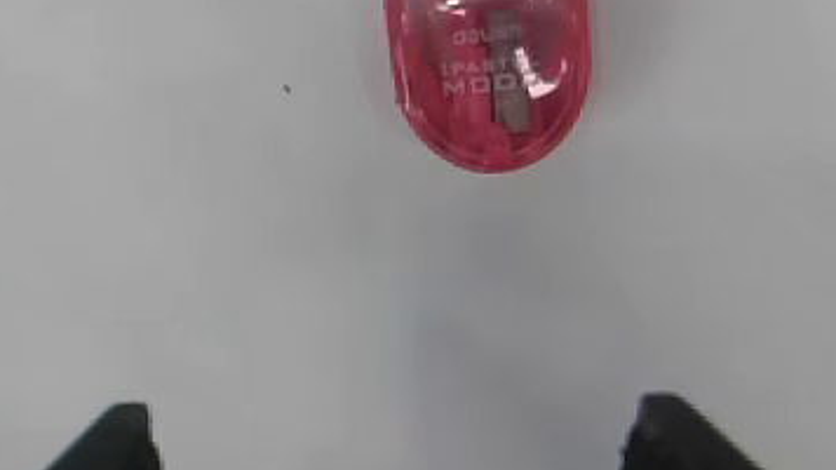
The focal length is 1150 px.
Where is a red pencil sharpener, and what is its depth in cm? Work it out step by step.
Location: (491, 57)
Edge pixels: (393, 62), (590, 52)
Size in the image = √((590 - 393)² + (62 - 52)²) = 197 px
Actual size ≈ 3.6 cm
Distance from the camera = focal length × actual size / size in the image = 1150 × 3.6 / 197 = 21.0 cm
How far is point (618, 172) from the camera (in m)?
0.231
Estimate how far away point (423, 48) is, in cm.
20.8
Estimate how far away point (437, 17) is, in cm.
20.8
